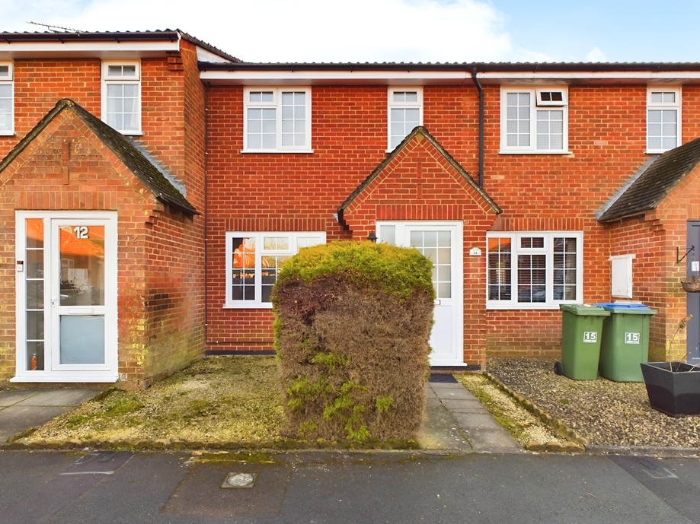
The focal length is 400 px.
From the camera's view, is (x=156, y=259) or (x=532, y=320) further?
(x=532, y=320)

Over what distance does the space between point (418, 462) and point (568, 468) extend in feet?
4.58

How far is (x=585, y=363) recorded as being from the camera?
21.9ft

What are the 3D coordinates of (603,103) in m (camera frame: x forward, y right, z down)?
(8.84, 5.52, -3.44)

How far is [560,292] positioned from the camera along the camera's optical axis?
870 centimetres

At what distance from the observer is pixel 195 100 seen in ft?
27.6

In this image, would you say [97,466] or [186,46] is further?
[186,46]

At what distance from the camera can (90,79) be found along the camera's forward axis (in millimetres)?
8200

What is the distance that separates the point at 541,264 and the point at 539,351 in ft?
6.19

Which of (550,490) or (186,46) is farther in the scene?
(186,46)

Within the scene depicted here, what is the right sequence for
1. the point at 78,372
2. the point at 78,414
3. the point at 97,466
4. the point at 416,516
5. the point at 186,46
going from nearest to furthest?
1. the point at 416,516
2. the point at 97,466
3. the point at 78,414
4. the point at 78,372
5. the point at 186,46

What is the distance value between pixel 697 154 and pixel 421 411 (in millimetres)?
7213

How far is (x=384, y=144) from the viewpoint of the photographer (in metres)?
8.82

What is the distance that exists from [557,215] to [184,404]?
8.02 metres

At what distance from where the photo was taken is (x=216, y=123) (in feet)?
29.2

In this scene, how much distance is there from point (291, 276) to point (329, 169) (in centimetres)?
513

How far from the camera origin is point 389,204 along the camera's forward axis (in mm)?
7182

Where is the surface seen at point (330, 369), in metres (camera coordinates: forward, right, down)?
(4.05, -0.20, 1.11)

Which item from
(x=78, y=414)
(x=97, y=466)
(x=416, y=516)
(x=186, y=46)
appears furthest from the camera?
(x=186, y=46)

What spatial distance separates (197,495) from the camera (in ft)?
10.6

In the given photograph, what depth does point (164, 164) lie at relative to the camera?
7896 mm

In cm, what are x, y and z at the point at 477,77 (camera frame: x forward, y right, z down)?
(862, 271, -392)

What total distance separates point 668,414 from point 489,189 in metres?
5.22
